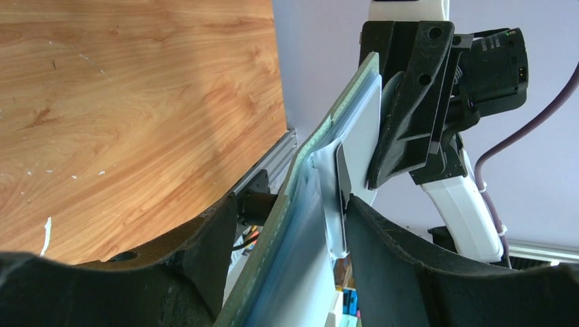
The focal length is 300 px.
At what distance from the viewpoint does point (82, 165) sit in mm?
272

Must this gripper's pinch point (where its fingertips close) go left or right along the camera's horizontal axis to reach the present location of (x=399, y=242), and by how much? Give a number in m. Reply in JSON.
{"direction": "right", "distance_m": 0.033}

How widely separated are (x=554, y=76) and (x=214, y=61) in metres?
0.632

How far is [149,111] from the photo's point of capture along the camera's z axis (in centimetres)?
34.0

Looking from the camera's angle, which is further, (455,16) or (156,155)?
(455,16)

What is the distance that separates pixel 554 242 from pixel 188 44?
2.963 ft

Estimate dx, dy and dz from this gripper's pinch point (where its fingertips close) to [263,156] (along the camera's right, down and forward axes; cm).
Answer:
(-6.6, -3.9, 48.2)

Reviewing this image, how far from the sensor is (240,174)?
1.797 feet

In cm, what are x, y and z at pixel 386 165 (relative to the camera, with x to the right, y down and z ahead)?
(5.5, 0.0, 17.9)

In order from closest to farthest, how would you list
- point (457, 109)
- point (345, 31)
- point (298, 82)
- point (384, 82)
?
1. point (384, 82)
2. point (457, 109)
3. point (345, 31)
4. point (298, 82)

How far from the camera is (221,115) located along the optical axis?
0.478 m

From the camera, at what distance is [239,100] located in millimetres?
523

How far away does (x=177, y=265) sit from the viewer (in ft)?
0.226

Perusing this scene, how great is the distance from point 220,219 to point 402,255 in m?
0.064

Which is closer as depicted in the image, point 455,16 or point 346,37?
point 455,16

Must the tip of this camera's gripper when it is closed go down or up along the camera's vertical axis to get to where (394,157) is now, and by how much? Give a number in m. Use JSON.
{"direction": "up", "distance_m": 0.023}

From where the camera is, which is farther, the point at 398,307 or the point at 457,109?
the point at 457,109

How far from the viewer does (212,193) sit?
46.8cm

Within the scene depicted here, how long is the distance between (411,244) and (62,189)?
293mm

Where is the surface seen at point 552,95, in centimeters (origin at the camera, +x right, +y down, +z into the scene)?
(50.9, -14.1, 57.6)

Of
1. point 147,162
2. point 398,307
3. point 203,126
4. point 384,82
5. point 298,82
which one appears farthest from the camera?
point 298,82

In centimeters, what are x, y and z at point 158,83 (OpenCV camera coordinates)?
(-16.3, -9.9, 34.9)

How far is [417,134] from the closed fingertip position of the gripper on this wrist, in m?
0.117

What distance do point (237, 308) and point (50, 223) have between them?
0.261m

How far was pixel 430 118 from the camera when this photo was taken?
8.38 inches

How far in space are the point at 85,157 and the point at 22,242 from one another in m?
0.084

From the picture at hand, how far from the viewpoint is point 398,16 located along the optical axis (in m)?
0.218
